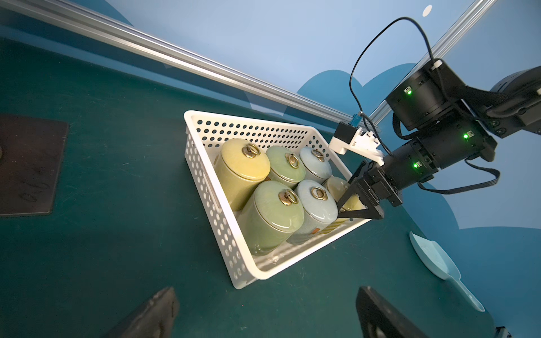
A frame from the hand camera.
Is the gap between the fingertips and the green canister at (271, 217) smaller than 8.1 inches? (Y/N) Y
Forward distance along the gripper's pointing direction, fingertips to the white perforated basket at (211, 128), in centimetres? roughly 26.5 centimetres
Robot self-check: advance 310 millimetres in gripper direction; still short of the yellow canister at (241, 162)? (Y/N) N
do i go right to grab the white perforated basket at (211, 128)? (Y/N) N
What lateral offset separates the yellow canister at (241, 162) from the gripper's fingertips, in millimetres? left: 35 millimetres
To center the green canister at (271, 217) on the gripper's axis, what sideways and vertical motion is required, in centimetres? right: 0.5 centimetres; down: 5.3 centimetres
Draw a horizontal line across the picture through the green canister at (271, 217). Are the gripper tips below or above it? below
